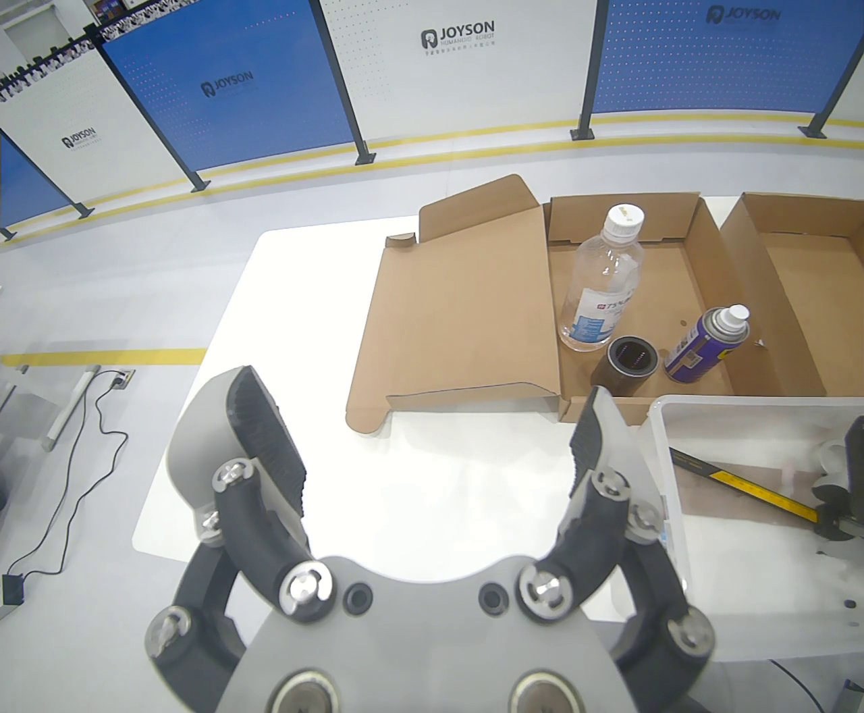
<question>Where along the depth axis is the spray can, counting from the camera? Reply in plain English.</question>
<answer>Seen from the camera, the spray can lies at a depth of 0.313m.</answer>
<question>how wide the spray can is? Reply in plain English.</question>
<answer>To grasp the spray can, the gripper must open about 0.046m.</answer>
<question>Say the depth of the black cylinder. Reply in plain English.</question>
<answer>The picture puts the black cylinder at a depth of 0.343m.</answer>
